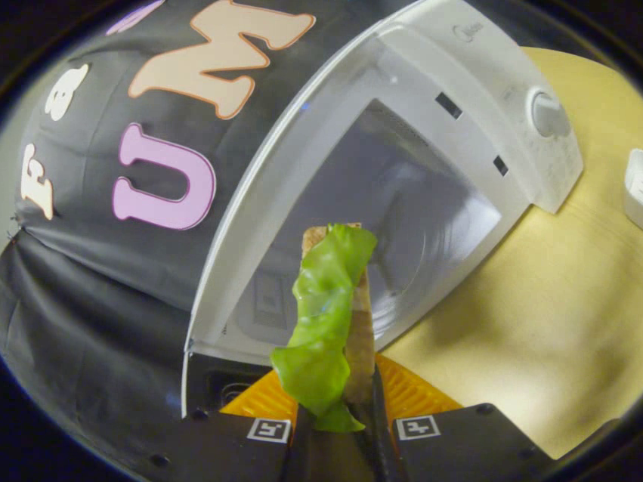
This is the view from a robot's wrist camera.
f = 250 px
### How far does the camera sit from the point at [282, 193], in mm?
131

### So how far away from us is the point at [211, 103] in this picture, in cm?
40.1

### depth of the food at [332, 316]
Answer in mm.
101

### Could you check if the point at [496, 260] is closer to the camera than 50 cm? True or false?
True

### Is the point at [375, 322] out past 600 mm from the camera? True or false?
False

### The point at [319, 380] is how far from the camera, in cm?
8.2

